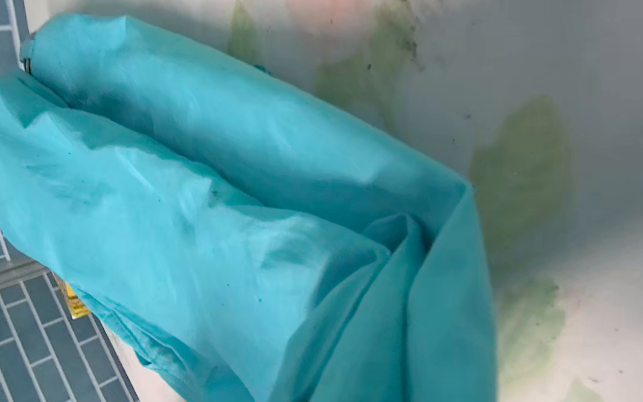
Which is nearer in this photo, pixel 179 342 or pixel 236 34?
pixel 236 34

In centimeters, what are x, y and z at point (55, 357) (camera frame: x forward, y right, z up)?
(77.2, -50.8, -28.2)

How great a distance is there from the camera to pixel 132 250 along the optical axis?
0.880 ft

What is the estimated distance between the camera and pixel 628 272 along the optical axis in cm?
10.0

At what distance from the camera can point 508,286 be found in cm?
12.5

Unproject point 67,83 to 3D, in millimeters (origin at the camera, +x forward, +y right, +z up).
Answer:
(297, -177, 75)

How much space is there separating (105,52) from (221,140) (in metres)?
0.117

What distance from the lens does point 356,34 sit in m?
0.146

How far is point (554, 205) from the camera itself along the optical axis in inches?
4.32

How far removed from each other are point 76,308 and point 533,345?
866 millimetres

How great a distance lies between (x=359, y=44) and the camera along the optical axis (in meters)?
0.146

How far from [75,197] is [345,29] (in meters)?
0.239

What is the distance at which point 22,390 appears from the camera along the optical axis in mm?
725

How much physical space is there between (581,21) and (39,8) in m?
0.520

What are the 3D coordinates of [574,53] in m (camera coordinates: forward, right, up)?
(0.099, 0.061, 0.033)

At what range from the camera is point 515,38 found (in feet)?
0.353

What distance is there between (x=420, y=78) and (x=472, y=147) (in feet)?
0.088

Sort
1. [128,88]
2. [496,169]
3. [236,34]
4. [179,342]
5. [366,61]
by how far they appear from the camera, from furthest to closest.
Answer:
[179,342], [128,88], [236,34], [366,61], [496,169]

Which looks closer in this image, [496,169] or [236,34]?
[496,169]

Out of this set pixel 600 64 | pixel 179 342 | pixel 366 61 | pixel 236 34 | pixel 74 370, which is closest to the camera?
pixel 600 64

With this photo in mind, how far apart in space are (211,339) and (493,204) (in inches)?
7.00

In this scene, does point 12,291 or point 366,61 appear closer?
point 366,61

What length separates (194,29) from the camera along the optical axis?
22.6 cm
